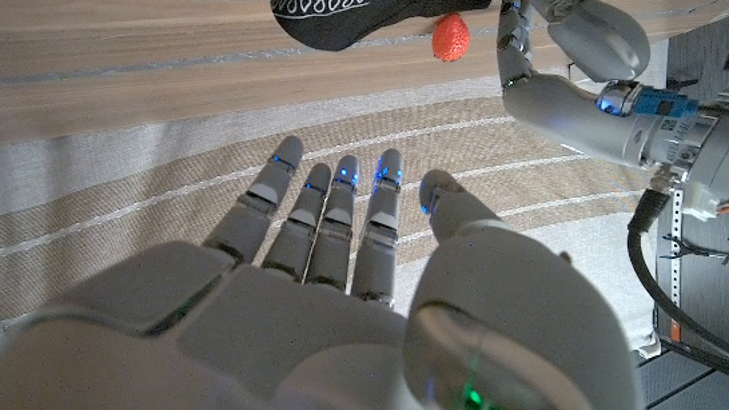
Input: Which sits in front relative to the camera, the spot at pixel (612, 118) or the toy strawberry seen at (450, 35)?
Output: The spot at pixel (612, 118).
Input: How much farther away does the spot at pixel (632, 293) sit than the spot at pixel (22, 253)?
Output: 40.1cm.
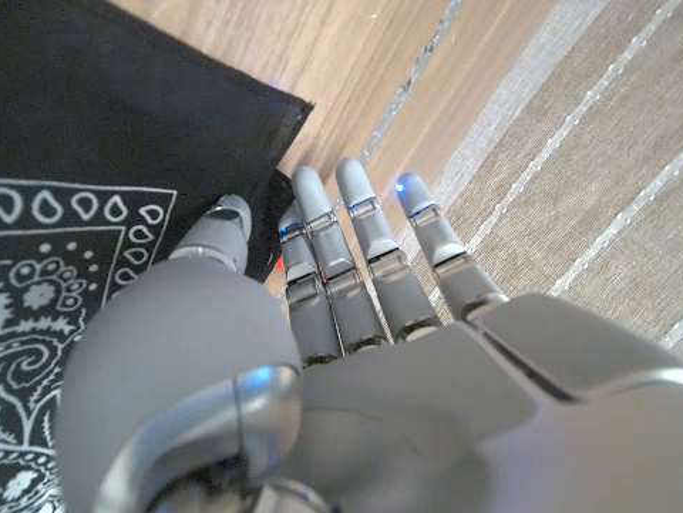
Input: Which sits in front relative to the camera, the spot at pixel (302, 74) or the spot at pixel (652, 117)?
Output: The spot at pixel (302, 74).
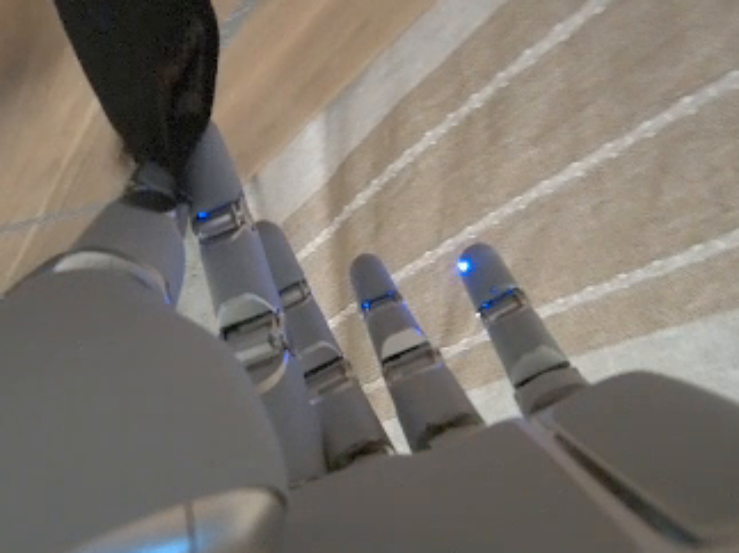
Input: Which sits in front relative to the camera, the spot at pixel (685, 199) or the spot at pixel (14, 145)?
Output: The spot at pixel (14, 145).
